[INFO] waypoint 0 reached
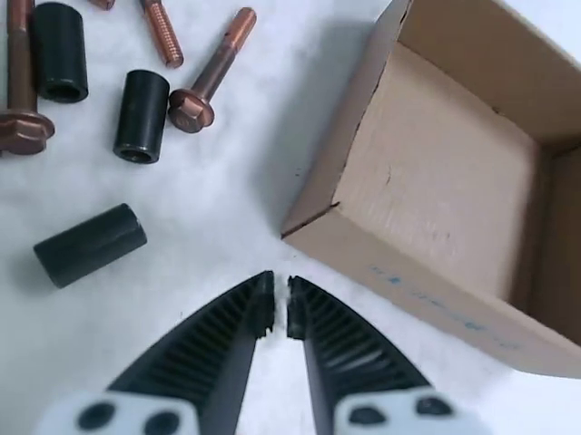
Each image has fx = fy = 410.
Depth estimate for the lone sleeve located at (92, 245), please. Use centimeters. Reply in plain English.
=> The camera is 14.3 centimetres from the lone sleeve located at (92, 245).
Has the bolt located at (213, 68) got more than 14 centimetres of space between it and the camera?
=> Yep
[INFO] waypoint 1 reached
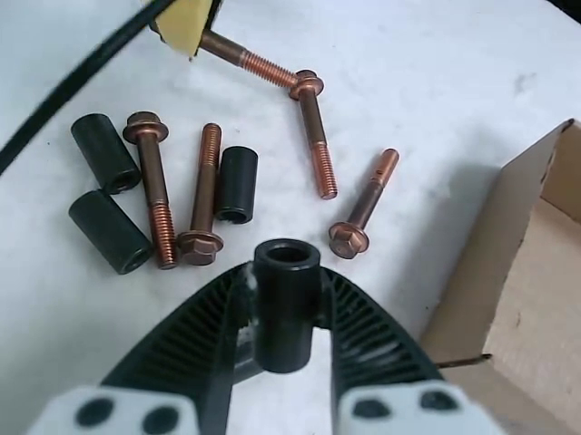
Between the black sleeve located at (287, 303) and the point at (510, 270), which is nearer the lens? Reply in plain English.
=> The black sleeve located at (287, 303) sits closer.
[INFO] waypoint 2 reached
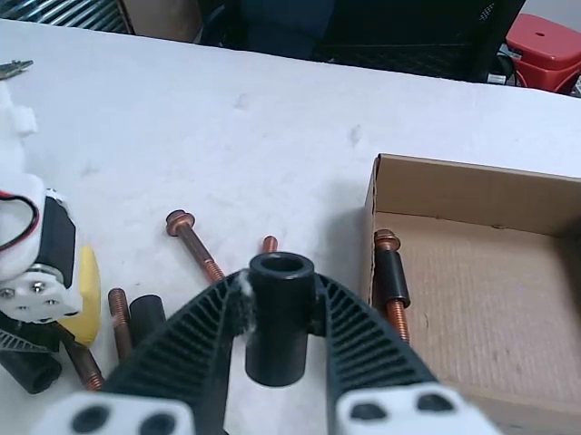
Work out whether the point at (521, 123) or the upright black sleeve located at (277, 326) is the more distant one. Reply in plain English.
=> I think the point at (521, 123).
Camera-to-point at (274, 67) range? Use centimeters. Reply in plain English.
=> 44.0 centimetres or so.
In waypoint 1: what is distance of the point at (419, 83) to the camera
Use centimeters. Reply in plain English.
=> The depth is 28.1 centimetres.
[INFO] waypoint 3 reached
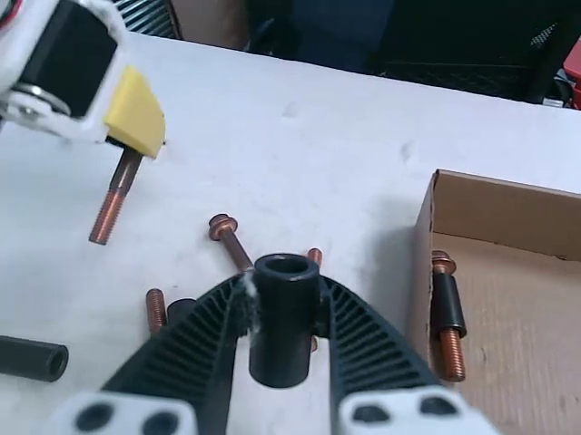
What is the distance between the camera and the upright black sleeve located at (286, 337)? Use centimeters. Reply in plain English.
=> Approximately 12.0 centimetres.
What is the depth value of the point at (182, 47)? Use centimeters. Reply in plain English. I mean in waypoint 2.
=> The point at (182, 47) sits about 46.3 centimetres away.
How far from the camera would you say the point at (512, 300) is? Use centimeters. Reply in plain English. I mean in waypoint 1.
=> Maybe 22.2 centimetres.
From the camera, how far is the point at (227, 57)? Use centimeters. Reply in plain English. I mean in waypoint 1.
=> I'd say 20.9 centimetres.
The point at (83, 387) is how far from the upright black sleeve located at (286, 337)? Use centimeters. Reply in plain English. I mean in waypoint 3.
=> It's about 14.3 centimetres.
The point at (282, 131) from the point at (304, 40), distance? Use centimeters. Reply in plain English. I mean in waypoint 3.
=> Just about 18.0 centimetres.
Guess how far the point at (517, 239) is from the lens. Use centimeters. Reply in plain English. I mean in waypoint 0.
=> Its depth is about 24.1 centimetres.
